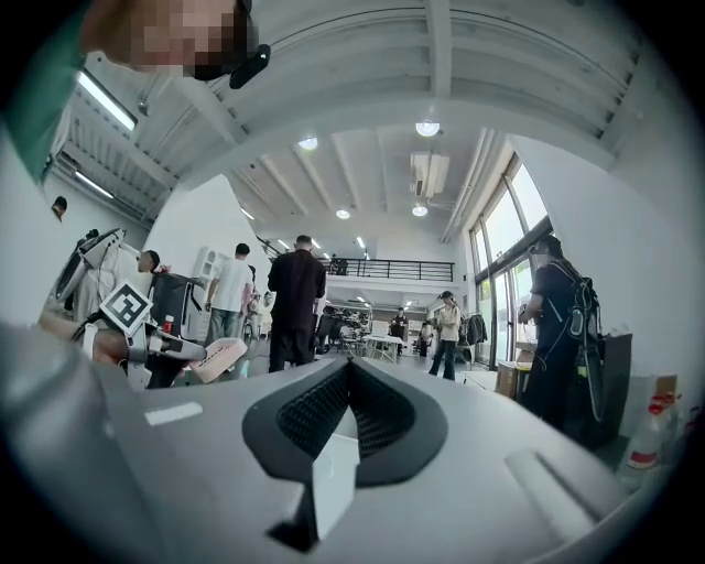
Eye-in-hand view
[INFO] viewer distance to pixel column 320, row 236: 7.19 m.
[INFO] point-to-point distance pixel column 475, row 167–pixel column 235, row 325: 5.89 m.
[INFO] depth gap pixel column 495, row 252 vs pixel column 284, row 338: 2.17 m.
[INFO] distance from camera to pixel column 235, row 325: 1.95 m.
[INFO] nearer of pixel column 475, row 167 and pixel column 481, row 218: Pixel column 475, row 167.
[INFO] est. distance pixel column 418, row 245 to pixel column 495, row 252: 2.93 m.
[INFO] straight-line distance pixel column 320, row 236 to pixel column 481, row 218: 6.19 m.
